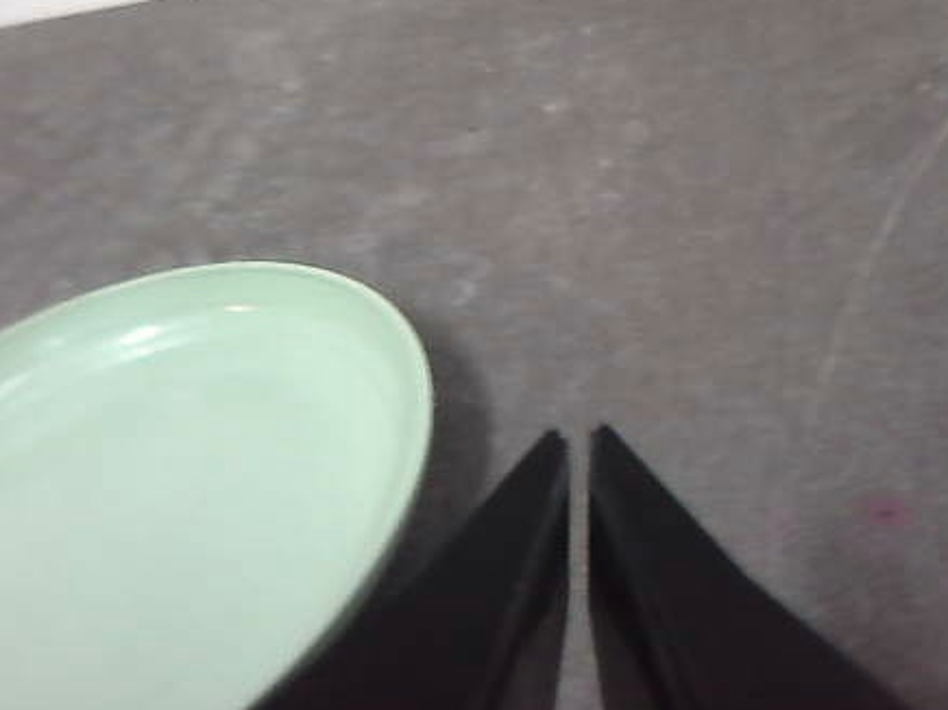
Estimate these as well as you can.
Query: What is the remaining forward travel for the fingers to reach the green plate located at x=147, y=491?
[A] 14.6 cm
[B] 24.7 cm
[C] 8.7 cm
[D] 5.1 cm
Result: A
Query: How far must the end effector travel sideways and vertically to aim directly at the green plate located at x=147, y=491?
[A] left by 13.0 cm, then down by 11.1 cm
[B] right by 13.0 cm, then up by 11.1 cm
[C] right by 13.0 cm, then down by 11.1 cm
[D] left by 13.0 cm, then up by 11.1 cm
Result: A
